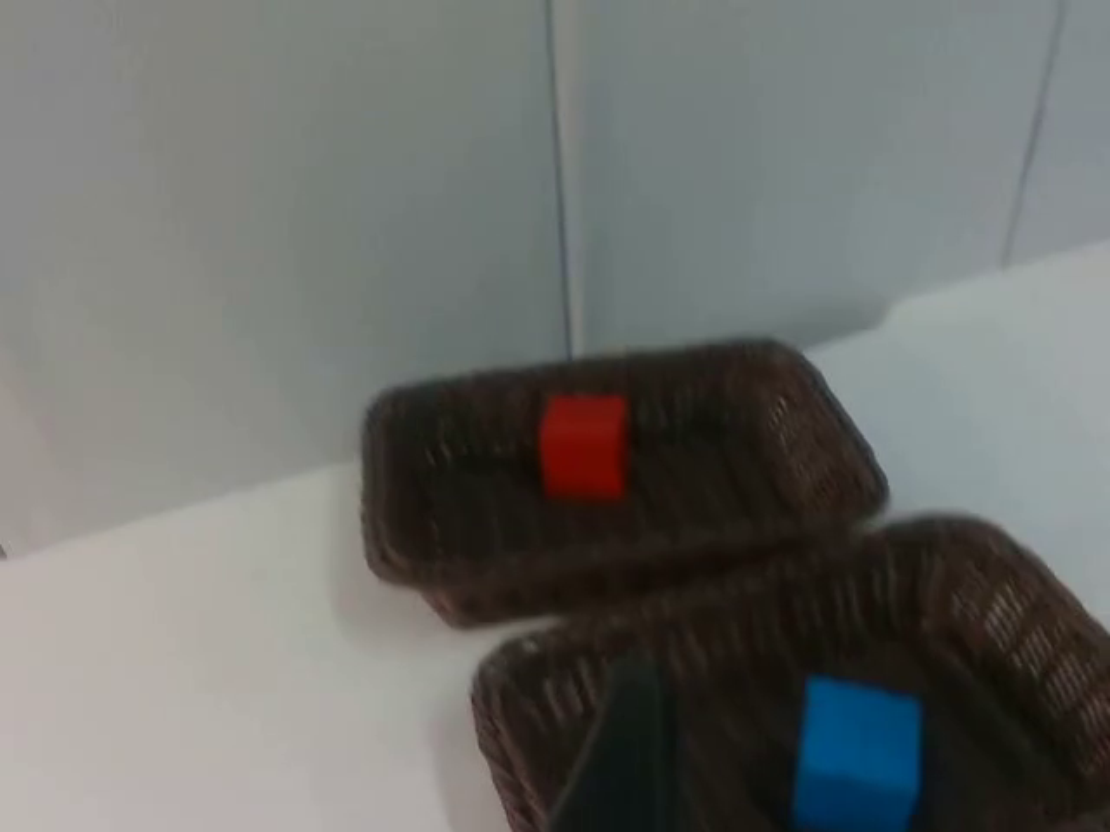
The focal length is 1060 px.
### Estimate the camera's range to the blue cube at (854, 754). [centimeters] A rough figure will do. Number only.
46

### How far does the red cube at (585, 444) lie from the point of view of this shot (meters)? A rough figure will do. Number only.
0.65

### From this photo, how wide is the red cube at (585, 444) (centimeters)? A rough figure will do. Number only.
5

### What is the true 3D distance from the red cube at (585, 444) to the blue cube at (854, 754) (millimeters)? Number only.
254

